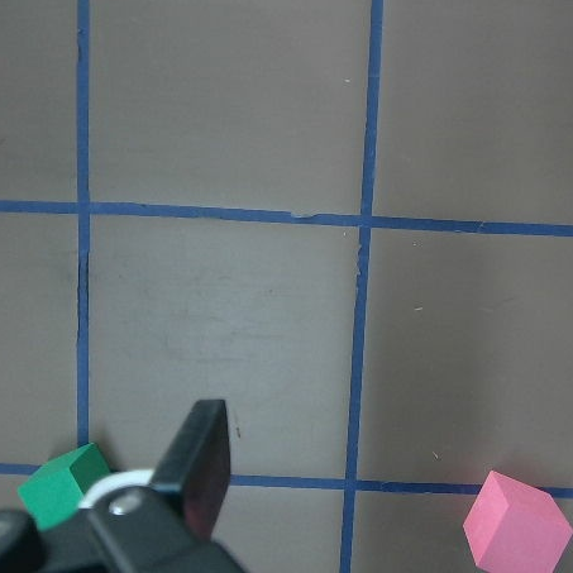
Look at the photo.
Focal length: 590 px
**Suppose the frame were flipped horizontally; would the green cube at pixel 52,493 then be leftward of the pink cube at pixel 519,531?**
No

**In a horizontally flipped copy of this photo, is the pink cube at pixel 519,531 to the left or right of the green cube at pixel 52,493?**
Left

